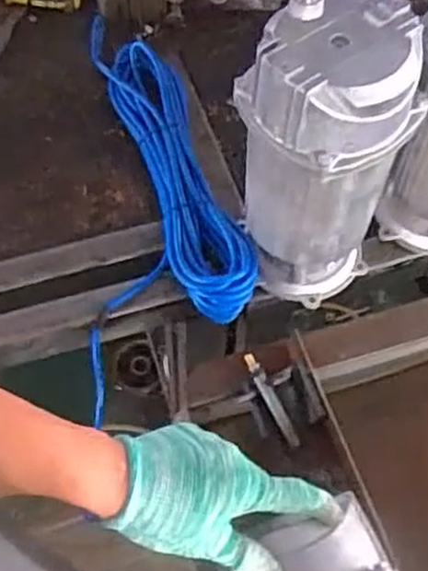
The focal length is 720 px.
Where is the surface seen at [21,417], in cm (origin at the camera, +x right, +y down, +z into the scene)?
(-13.3, 9.1, 48.8)

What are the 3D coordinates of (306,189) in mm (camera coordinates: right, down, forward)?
(74, -78, 584)

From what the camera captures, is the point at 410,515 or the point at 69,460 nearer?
the point at 69,460

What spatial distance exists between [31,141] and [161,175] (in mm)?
204

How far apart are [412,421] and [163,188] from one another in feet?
1.300

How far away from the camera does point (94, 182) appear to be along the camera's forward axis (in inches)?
33.19

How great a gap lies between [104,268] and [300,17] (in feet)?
1.153

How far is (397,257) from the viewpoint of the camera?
2.654 ft

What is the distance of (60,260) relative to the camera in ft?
2.571

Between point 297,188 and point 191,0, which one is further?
point 191,0

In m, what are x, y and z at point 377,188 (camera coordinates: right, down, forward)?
(0.139, -0.083, 0.624)

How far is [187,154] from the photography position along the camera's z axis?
821 mm

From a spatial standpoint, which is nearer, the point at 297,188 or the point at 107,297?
the point at 297,188

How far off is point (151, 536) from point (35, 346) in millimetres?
313

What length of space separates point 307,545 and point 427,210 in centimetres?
37.2

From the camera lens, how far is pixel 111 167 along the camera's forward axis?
860 millimetres

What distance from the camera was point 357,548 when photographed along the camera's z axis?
54.2cm

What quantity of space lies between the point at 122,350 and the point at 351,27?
3.959 feet

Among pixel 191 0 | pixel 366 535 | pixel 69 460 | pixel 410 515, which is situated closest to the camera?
pixel 69 460

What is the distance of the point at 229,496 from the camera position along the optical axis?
1.650 feet

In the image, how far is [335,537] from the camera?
53.2 centimetres

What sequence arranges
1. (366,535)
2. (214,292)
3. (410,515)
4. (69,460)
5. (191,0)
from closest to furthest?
(69,460), (366,535), (214,292), (410,515), (191,0)

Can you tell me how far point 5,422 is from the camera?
483 mm
